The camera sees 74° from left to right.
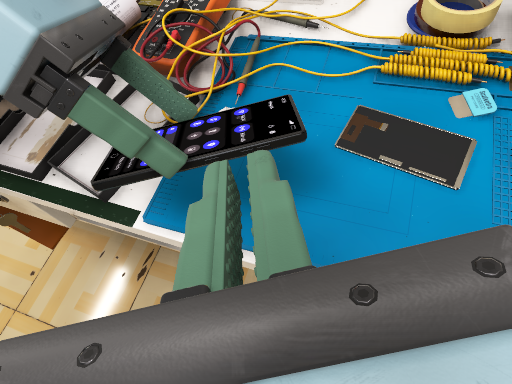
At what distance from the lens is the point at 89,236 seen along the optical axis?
125.8 cm

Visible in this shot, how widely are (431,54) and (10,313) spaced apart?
1.404 meters

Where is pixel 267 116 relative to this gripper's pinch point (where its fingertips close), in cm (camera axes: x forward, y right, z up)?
(11.8, 1.5, 5.2)

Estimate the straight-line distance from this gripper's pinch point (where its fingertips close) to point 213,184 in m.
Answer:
0.025

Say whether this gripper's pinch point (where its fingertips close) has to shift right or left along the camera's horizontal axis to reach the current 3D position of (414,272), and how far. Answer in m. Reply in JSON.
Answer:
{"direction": "right", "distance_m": 0.033}

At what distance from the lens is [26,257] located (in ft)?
4.119

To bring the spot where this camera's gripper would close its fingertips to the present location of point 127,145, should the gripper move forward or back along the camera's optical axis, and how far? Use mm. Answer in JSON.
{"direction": "forward", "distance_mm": 65}

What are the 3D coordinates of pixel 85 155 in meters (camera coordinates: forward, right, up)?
(0.428, -0.214, 0.046)

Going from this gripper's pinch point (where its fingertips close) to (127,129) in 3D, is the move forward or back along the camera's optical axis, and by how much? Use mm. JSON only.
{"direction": "forward", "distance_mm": 59}

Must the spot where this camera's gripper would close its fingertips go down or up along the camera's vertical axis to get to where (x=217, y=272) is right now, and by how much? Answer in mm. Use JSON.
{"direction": "down", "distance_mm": 29}

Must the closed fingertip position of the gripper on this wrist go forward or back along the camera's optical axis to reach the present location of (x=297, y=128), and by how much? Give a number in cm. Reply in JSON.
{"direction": "forward", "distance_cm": 8.9}

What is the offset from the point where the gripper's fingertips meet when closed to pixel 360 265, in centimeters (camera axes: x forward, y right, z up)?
(-8.9, 2.5, -2.1)

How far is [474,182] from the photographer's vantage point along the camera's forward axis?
329 millimetres

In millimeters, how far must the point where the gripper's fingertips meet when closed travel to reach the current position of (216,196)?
33

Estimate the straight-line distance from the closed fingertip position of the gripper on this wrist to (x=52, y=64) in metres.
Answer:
0.132

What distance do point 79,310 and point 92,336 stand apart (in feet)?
4.080

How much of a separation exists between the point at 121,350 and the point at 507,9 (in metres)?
0.583

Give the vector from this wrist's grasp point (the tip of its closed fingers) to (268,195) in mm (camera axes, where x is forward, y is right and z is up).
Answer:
(-39, 10, -9)

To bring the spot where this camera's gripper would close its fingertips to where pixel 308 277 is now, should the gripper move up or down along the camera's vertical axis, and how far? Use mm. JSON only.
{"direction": "down", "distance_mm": 24}

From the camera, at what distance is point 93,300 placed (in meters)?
1.132
